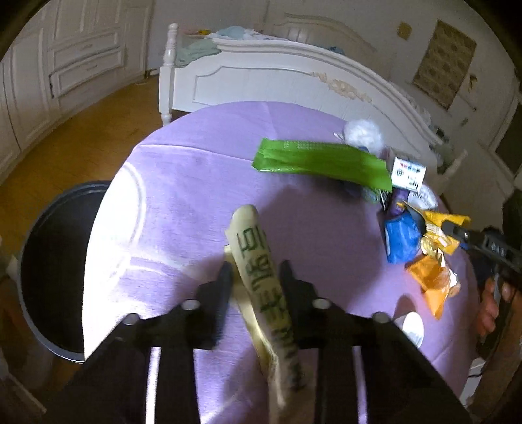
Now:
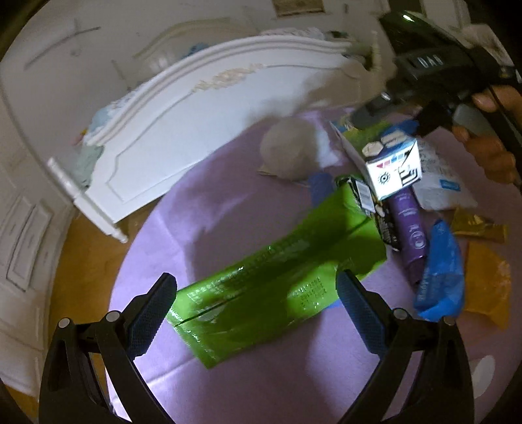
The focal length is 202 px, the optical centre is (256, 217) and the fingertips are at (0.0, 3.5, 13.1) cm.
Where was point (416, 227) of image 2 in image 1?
[400, 205]
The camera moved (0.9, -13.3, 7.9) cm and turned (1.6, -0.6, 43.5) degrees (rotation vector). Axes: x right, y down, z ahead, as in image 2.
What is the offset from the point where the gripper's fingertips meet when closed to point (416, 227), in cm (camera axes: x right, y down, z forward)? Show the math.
In image 1: (400, 205)
Lens distortion: too large to triangulate
Depth by eye ≈ 11.2 cm
Right of the camera ≈ 11.6 cm
Down from the camera ≈ 0.7 cm
From the fingertips = (right, down, depth) − fingertips = (11.6, 0.7, 11.2) − (0.0, 3.5, 13.1) = (11.6, -2.8, -1.9) cm
If I closed now, would that point be between the fingertips? no
